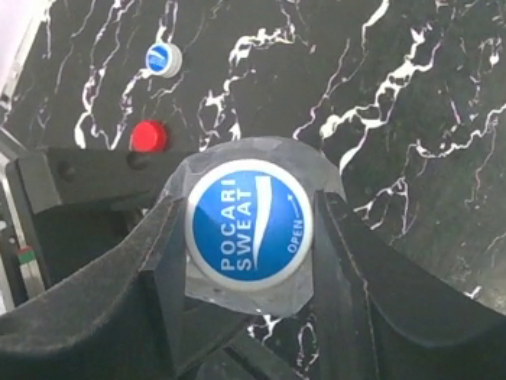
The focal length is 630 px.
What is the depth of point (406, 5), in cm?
46.6
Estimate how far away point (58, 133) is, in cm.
64.5
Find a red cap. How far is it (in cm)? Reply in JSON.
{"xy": [149, 130], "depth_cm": 56.8}
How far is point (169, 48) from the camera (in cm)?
56.7
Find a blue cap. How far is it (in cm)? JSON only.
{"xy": [247, 203], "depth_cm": 14.3}
